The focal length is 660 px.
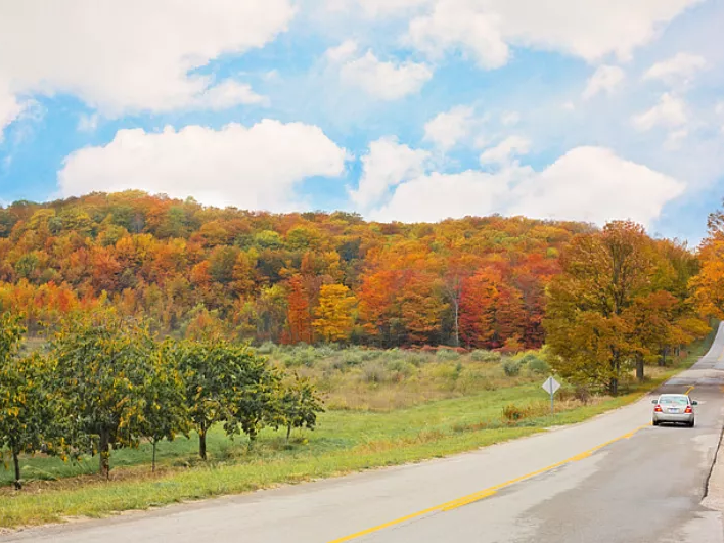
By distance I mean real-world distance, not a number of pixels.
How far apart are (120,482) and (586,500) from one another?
12.1m

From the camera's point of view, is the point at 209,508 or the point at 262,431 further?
the point at 262,431

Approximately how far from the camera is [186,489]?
1236 centimetres

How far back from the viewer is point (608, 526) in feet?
32.5

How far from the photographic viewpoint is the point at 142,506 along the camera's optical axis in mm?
10708

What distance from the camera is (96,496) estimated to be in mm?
11940

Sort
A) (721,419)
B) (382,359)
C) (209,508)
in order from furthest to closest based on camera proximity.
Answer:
(382,359) > (721,419) > (209,508)

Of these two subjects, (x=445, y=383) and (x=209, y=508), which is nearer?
(x=209, y=508)

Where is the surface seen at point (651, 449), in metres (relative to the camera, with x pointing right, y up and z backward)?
(9.10, -5.59, -20.56)

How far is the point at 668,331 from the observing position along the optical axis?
47.8m

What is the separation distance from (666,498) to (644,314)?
37906 millimetres

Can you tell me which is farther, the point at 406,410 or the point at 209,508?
the point at 406,410

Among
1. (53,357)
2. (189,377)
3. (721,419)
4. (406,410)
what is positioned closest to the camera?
(53,357)

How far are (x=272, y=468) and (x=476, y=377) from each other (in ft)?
151

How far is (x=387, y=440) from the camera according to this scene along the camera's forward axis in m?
24.4

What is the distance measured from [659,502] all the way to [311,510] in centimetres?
640

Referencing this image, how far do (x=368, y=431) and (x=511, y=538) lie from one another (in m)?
25.6

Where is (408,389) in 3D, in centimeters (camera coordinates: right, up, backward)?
(405, -1022, -5712)

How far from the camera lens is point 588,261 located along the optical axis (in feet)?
162

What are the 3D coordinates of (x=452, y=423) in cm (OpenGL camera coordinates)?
(464, -781, -3364)

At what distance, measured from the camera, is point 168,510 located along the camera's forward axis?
34.9 ft

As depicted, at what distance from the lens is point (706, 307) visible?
47.7 m

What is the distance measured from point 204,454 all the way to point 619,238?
119 ft
